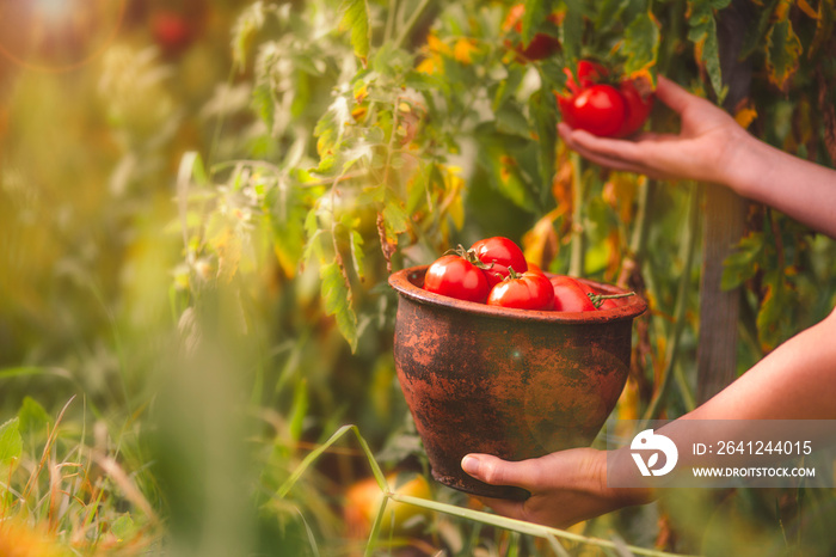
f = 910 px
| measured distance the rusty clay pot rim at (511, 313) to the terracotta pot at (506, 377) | 61 mm |
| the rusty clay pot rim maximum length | 220 mm |
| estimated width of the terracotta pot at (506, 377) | 200 mm |
